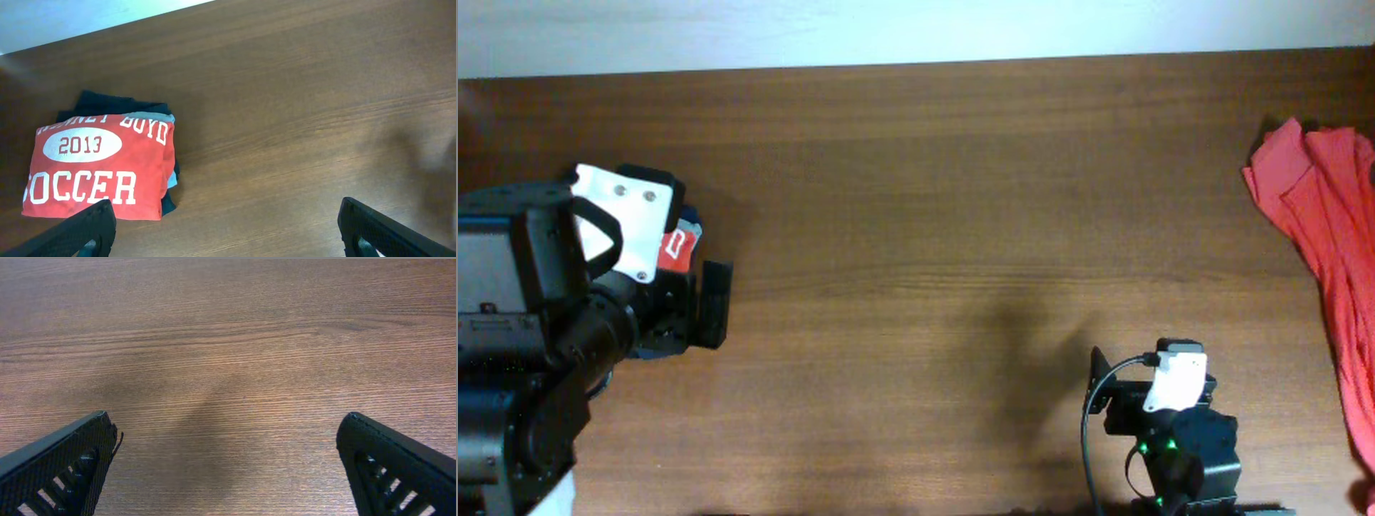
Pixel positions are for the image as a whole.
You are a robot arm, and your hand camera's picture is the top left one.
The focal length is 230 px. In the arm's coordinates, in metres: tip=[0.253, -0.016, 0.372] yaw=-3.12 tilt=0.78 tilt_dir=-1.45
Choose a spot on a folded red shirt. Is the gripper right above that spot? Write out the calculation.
Folded red shirt: pixel (96, 168)
Where the gripper would land: (246, 206)
Gap right in the picture ≈ -0.244 m
Gap up in the picture ≈ 0.058 m
Picture right, in the arm's axes = (cos(yaw), sin(yaw)) = (cos(-3.12), sin(-3.12)) = (-1.000, -0.022)
Picture up, in the arm's axes = (-sin(yaw), cos(yaw)) = (0.022, -1.000)
Move = gap right × picture right + gap up × picture up = -0.244 × (-1.000, -0.022) + 0.058 × (0.022, -1.000) = (0.245, -0.053) m
Target = tip + move = (0.253, -0.016) + (0.245, -0.053) = (0.498, -0.069) m
Length of the move = √(0.245² + (-0.053)²) = 0.251 m
Lined up (within 0.02 m)? 0.251 ≥ 0.02, so no
